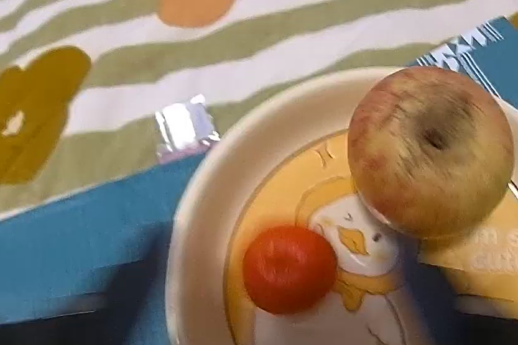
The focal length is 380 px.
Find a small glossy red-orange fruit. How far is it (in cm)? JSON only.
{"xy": [290, 270], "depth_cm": 14.3}
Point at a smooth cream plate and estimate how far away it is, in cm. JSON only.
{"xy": [195, 199], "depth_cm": 15.5}
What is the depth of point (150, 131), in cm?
43.9
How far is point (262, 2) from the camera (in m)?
0.563
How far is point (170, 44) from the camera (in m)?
0.522
